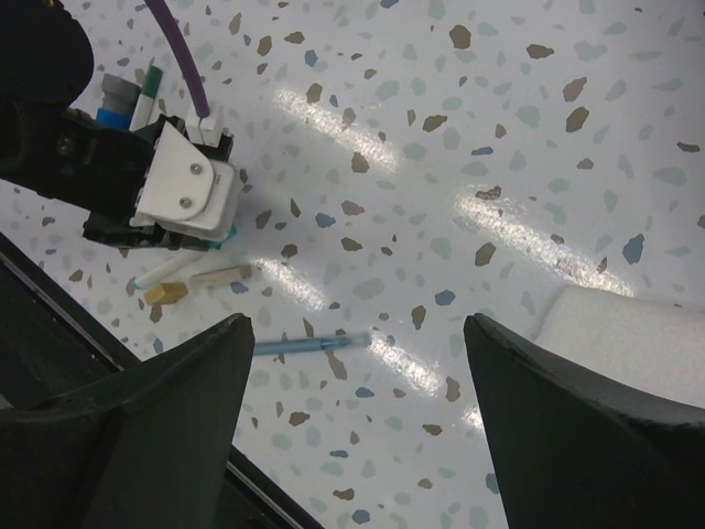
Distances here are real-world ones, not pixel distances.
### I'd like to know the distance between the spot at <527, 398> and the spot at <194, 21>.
About 468mm.

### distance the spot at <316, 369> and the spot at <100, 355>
About 242mm.

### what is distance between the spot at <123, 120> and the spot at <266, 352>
About 268mm.

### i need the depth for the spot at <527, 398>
About 95mm.

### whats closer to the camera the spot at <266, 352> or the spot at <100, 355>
The spot at <266, 352>.

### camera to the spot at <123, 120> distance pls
About 421mm.

